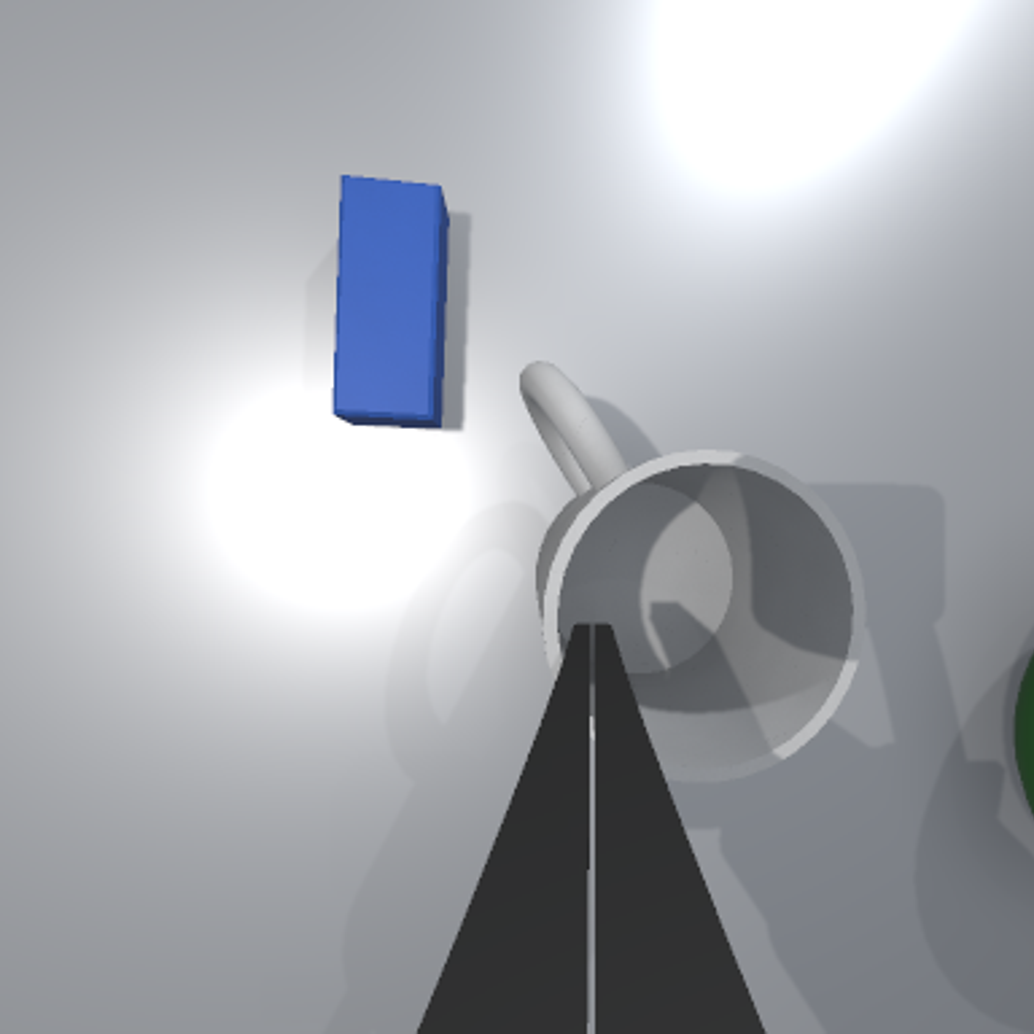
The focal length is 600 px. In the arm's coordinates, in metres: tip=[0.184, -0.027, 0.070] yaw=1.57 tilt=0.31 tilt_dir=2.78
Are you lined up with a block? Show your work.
Block: at (391, 302)
Going straight down, the gripper lands at: (567, 589)
Gap right in the image ≈ -0.054 m
Gap up in the image ≈ 0.088 m
Image right, in the arm's axes = (cos(yaw), sin(yaw)) = (cos(1.57), sin(1.57)) = (0.001, 1.000)
Image up, in the arm's axes = (-sin(yaw), cos(yaw)) = (-1.000, 0.001)
Move = gap right * image right + gap up * image up = -0.054 * (0.001, 1.000) + 0.088 * (-1.000, 0.001) = (-0.088, -0.054) m
New position = tip + move = (0.184, -0.027) + (-0.088, -0.054) = (0.096, -0.081) m
Distance to move = sqrt((-0.088)^2 + (-0.054)^2) = 0.103 m
Lined up (within 0.02 m)? 0.103 >= 0.02, so no
